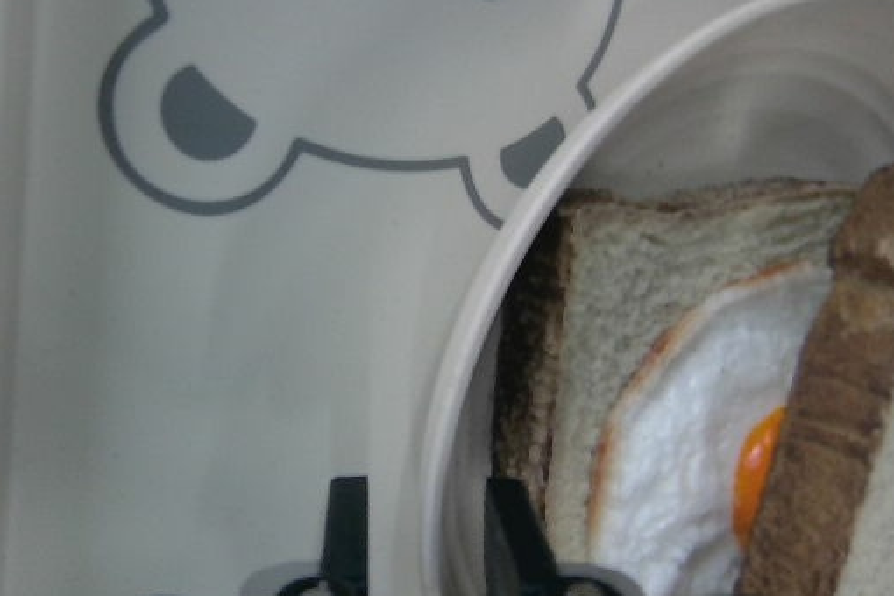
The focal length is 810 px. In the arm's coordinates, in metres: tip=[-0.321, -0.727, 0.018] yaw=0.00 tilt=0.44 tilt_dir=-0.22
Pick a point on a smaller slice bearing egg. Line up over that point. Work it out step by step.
Smaller slice bearing egg: at (712, 381)
Going straight down, the gripper lands at: (427, 531)
Gap right in the image ≈ 0.059 m
Gap up in the image ≈ 0.025 m
Image right, in the arm's axes = (cos(yaw), sin(yaw)) = (cos(0.00), sin(0.00)) = (1.000, 0.000)
Image up, in the arm's axes = (-sin(yaw), cos(yaw)) = (0.000, 1.000)
Move = gap right · image right + gap up · image up = 0.059 · (1.000, 0.000) + 0.025 · (0.000, 1.000) = (0.059, 0.025) m
Target = tip + move = (-0.321, -0.727) + (0.059, 0.025) = (-0.262, -0.702) m
Distance to move = √(0.059² + 0.025²) = 0.064 m
Lined up before moving (within 0.02 m)? 0.064 ≥ 0.02, so no
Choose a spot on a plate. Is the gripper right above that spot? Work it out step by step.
Plate: at (291, 48)
Going straight down, the gripper lands at: (427, 531)
Gap right in the image ≈ -0.018 m
Gap up in the image ≈ 0.093 m
Image right, in the arm's axes = (cos(yaw), sin(yaw)) = (cos(0.00), sin(0.00)) = (1.000, 0.000)
Image up, in the arm's axes = (-sin(yaw), cos(yaw)) = (0.000, 1.000)
Move = gap right · image right + gap up · image up = -0.018 · (1.000, 0.000) + 0.093 · (0.000, 1.000) = (-0.018, 0.093) m
Target = tip + move = (-0.321, -0.727) + (-0.018, 0.093) = (-0.339, -0.634) m
Distance to move = √((-0.018)² + 0.093²) = 0.095 m
Lined up (within 0.02 m)? 0.095 ≥ 0.02, so no
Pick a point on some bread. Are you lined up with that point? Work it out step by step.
Bread: at (833, 556)
Going straight down, the gripper lands at: (427, 531)
Gap right in the image ≈ 0.061 m
Gap up in the image ≈ 0.000 m
Image right, in the arm's axes = (cos(yaw), sin(yaw)) = (cos(0.00), sin(0.00)) = (1.000, 0.000)
Image up, in the arm's axes = (-sin(yaw), cos(yaw)) = (0.000, 1.000)
Move = gap right · image right + gap up · image up = 0.061 · (1.000, 0.000) + 0.000 · (0.000, 1.000) = (0.061, 0.000) m
Target = tip + move = (-0.321, -0.727) + (0.061, 0.000) = (-0.260, -0.727) m
Distance to move = √(0.061² + 0.000²) = 0.061 m
Lined up (within 0.02 m)? 0.061 ≥ 0.02, so no
